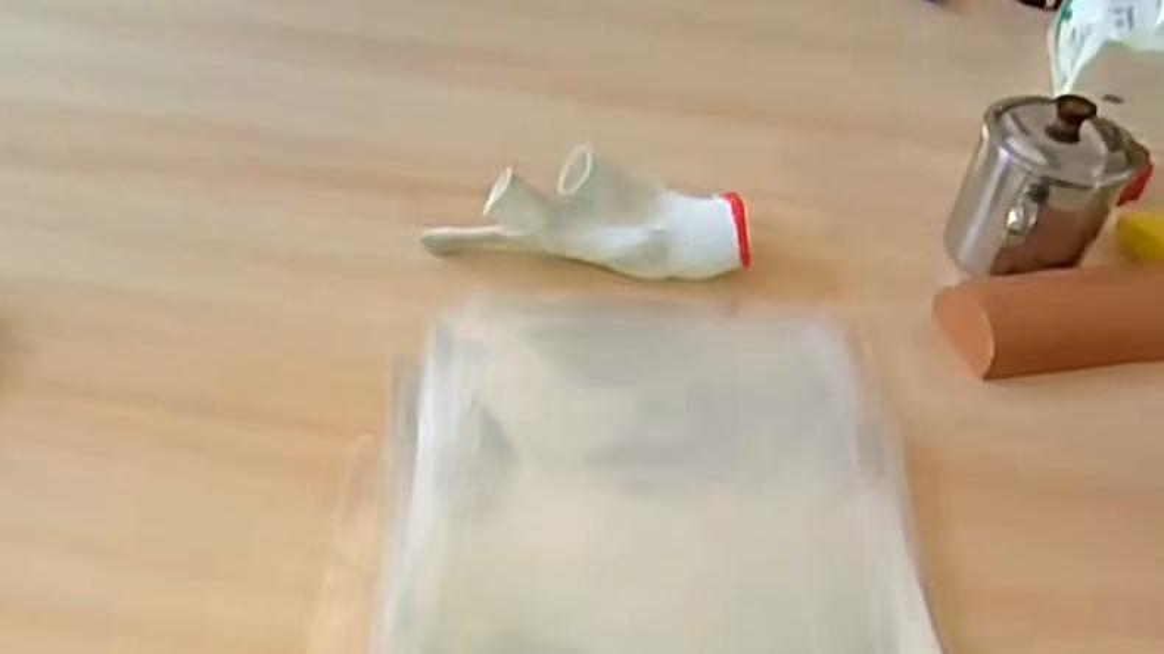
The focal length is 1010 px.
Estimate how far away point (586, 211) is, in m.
0.586
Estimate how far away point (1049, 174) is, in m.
0.574
